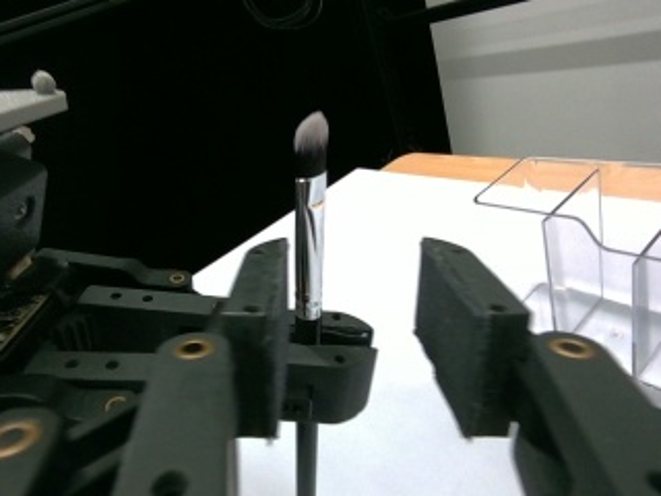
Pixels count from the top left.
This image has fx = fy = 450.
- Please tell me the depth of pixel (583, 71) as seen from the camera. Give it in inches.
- 51.4 in
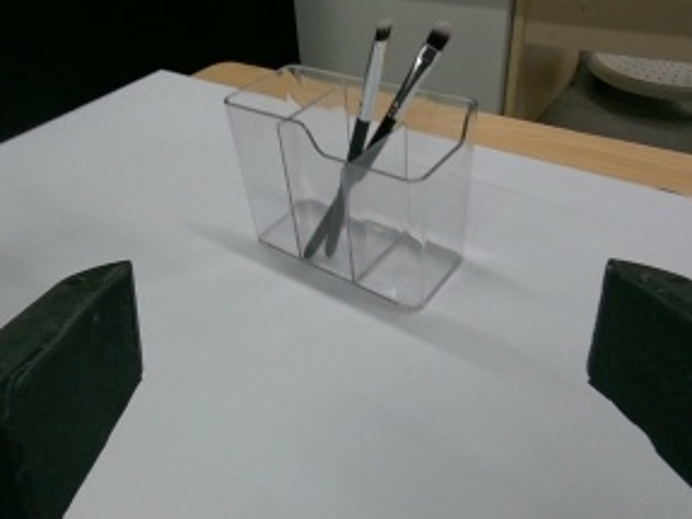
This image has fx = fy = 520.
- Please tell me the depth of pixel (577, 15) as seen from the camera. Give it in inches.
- 50.7 in
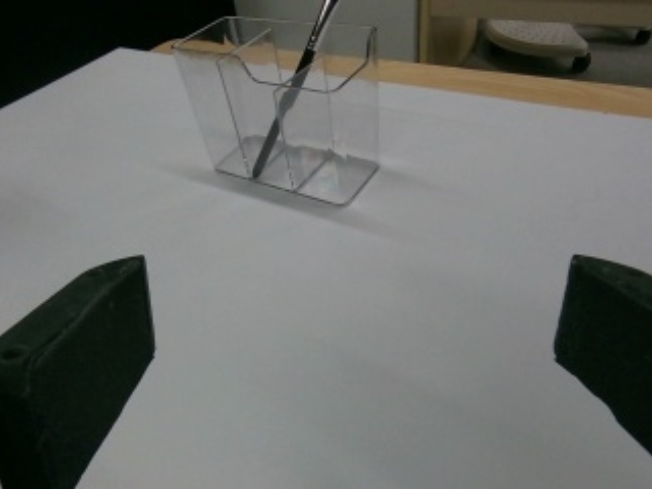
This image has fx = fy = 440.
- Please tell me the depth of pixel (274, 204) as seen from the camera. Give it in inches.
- 12.6 in
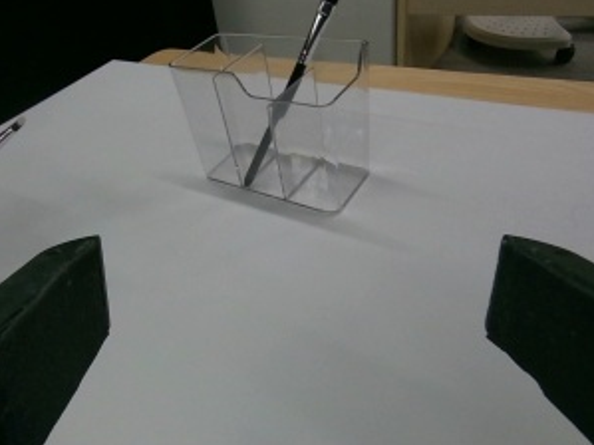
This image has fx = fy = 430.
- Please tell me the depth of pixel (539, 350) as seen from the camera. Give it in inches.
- 3.5 in
